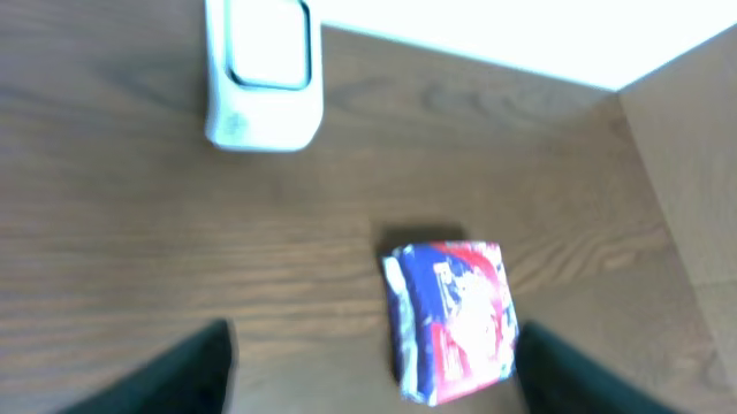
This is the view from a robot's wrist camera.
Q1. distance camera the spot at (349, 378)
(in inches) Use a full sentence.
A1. The spot at (349, 378) lies at roughly 13 inches from the camera.

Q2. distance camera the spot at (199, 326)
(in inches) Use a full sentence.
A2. The spot at (199, 326) lies at roughly 11 inches from the camera.

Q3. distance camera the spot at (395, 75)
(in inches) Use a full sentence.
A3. The spot at (395, 75) lies at roughly 18 inches from the camera.

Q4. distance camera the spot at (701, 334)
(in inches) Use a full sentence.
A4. The spot at (701, 334) lies at roughly 26 inches from the camera.

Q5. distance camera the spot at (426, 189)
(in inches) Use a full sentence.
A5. The spot at (426, 189) lies at roughly 17 inches from the camera.

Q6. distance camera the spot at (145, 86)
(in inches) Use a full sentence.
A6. The spot at (145, 86) lies at roughly 12 inches from the camera.

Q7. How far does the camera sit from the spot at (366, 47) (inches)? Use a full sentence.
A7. The camera sees the spot at (366, 47) at a depth of 18 inches.

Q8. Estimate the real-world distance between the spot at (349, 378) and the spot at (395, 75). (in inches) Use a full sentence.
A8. Measured in 3D, the distance from the spot at (349, 378) to the spot at (395, 75) is 14 inches.

